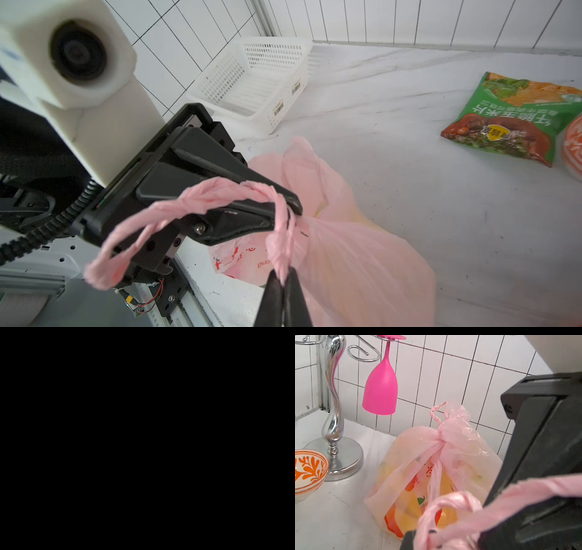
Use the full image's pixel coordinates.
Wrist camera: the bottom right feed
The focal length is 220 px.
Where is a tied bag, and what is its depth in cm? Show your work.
Location: (415, 463)
Endpoints: (372, 513), (481, 438)
Size in pixels = sqrt((481 - 372)**2 + (513 - 438)**2) = 132 px
True size ~ 23.2 cm
Depth = focal length * true size / size in pixels = 220 * 23.2 / 132 = 38.7 cm
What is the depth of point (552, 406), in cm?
10.7
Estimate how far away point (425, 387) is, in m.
0.665
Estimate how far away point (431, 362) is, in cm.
63.3
